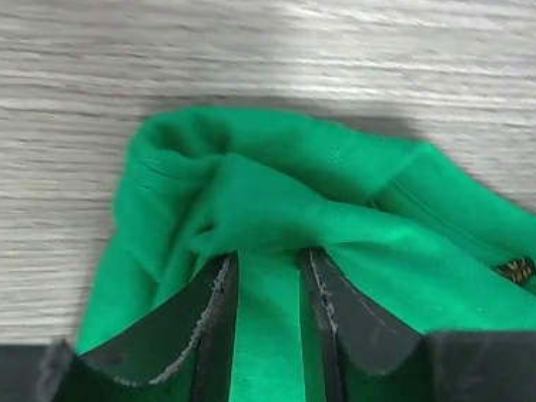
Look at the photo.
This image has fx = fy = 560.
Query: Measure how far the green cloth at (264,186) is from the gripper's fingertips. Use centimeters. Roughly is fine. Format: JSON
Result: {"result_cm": 2}
